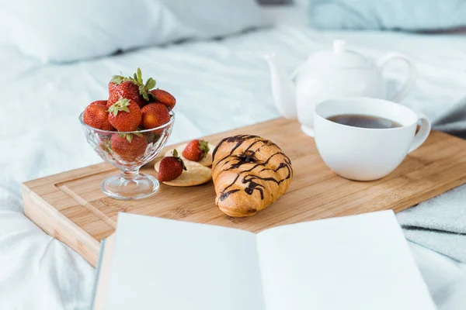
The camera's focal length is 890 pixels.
**I'm curious how long the white teapot at (331,81) is. Use cm. Just the number.**
19.4

**Is the breadth of the croissant at (248,174) smaller than 20 cm?**
Yes

**Estimate how far from the lens the white coffee cup at (365,141) is. Use cm. Just the number.**
105.8

**Could you tell me the width of the white coffee cup at (365,141)? Use cm. Just the number.**
13.6

**need width of the pile of strawberries in bowl at (129,132)
Use cm. Just the number.**
9.7

**I need to know which is nearer the camera, the teapot lid at (339,56) or the croissant at (248,174).**
croissant

